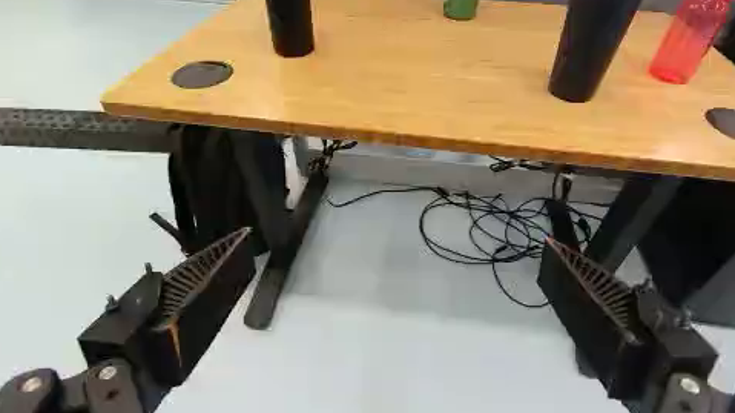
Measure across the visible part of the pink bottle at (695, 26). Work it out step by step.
Real span: about 7.0 cm
Endpoints: (676, 10), (712, 39)
Span in the image = sqrt((712 - 676)^2 + (39 - 10)^2) = 46 px
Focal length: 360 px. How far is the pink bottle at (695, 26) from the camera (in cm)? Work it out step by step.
Distance from the camera = focal length * real span / span in the image = 360 * 7.0 / 46 = 54.8 cm
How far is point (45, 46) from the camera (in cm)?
215.5
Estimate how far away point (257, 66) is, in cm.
61.3
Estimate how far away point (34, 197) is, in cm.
133.4
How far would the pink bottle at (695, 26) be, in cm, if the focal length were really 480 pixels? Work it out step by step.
Distance from the camera = focal length * real span / span in the image = 480 * 7.0 / 46 = 73.0 cm
